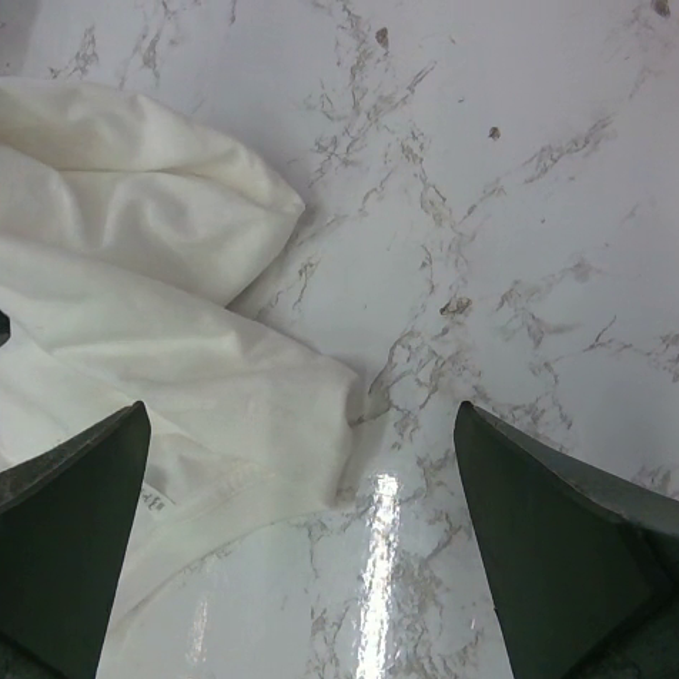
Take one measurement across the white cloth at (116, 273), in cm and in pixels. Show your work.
Real size ≈ 23.2 cm
Opposite edges: (43, 82), (221, 544)
Size in the image = sqrt((221 - 43)^2 + (544 - 82)^2) = 495 px
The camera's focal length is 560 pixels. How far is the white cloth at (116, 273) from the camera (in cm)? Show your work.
Distance from the camera = focal length * real size / size in the image = 560 * 23.2 / 495 = 26.2 cm
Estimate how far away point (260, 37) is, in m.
0.345
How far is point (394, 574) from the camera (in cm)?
21.9
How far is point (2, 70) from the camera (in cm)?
50.5
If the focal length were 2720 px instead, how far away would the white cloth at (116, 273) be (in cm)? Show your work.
Distance from the camera = focal length * real size / size in the image = 2720 * 23.2 / 495 = 127.5 cm
